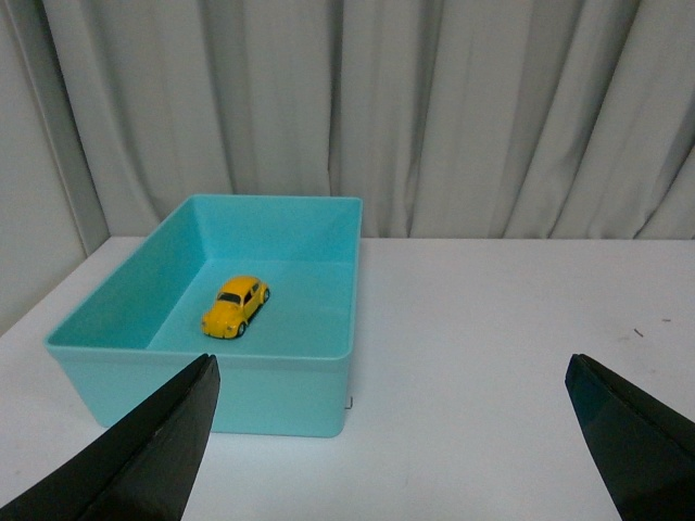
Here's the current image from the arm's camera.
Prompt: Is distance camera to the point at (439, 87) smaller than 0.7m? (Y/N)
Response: Y.

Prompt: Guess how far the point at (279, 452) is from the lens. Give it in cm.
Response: 37.2cm.

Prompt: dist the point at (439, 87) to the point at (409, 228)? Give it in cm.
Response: 21.6cm.

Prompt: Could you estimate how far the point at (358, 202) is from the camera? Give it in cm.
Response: 56.5cm.

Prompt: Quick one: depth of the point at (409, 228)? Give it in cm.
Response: 68.2cm.

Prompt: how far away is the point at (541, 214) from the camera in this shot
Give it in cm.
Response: 65.5cm.

